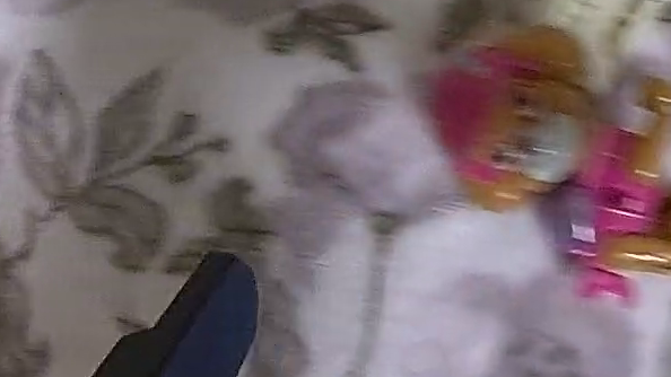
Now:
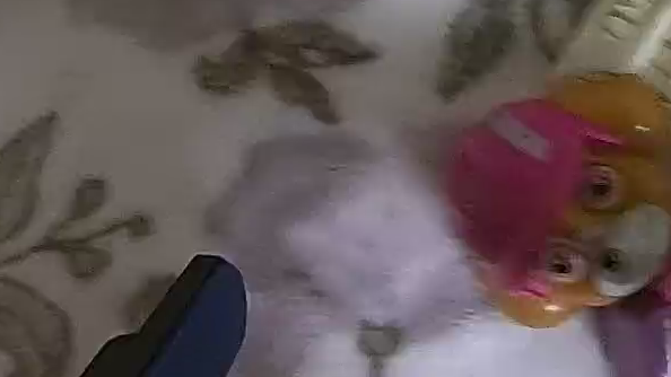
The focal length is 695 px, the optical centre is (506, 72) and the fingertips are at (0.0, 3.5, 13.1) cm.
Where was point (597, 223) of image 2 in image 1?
[528, 124]
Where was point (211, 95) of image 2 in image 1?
[273, 54]
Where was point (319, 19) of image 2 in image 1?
[349, 2]
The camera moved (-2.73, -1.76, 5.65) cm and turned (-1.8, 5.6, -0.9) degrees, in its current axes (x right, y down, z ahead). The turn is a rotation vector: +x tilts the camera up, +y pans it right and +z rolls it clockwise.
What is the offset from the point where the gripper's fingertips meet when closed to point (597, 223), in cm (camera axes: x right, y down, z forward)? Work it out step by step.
Match in image 1: (528, 124)
Lens distortion: small
With the camera's turn undone = (528, 124) rotated by (1.8, -5.6, 0.9) degrees = (459, 102)
Shift in x = 459 - 597 = -138 px
Pixels from centre = 459 - 506 = -47 px
Depth = (focal length · move right - pixels from centre · move ahead) / shift = (695 · (-2.73) - (-47) · 5.65) / (-138) = (-1897.35 - (-265.55)) / (-138) = -1631.8 / (-138) = 11.8 cm
Right of the camera = (x - centre x) · depth / focal length = (597 - 506) · 11.8 / 695 = 1.5 cm
Down from the camera = (y - centre y) · depth / focal length = (223 - 72) · 11.8 / 695 = 2.6 cm
From the fingertips = (right, down, depth) - fingertips = (1.5, 2.6, 11.8) - (0.0, 3.5, 13.1) = (1.5, -0.9, -1.3) cm
Between the fingers? maybe
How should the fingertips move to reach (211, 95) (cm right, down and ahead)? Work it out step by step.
Match in image 1: (273, 54)
Lens distortion: significant, but it mostly cancels in the depth
With the camera's turn undone = (273, 54) rotated by (1.8, -5.6, 0.9) degrees = (195, 27)
Shift in y = 27 - 95 = -68 px
Pixels from centre = 27 - 72 = -45 px
Depth = (focal length · move down - pixels from centre · move ahead) / shift = (695 · (-1.76) - (-45) · 5.65) / (-68) = (-1223.2 - (-254.25)) / (-68) = -968.95 / (-68) = 14.2 cm
Right of the camera ≈ -6.4 cm
Down from the camera ≈ 0.5 cm
From the fingertips = (right, down, depth) - fingertips = (-6.4, 0.5, 14.2) - (0.0, 3.5, 13.1) = (-6.4, -3.0, 1.1) cm
Between the fingers? no
